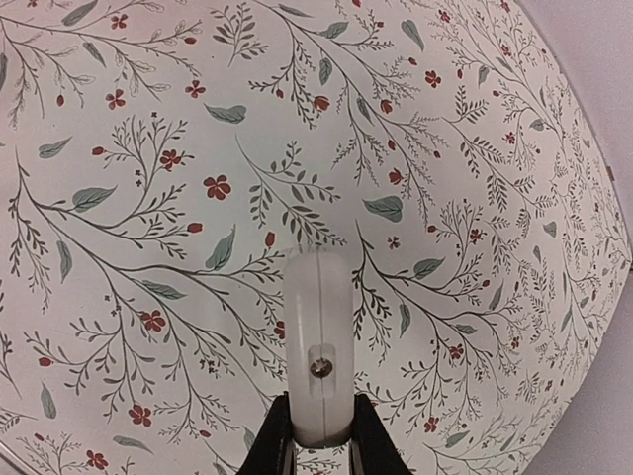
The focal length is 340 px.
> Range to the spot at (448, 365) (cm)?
I'd estimate 27.4 cm.
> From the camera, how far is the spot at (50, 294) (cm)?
Roughly 17.1 cm from the viewpoint.
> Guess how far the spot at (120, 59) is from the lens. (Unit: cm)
Depth: 18.0 cm.
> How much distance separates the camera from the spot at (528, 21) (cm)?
Somewhere near 31.4 cm.
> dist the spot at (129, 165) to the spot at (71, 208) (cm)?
Close to 4.8 cm.
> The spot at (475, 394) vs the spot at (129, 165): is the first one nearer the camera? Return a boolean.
false
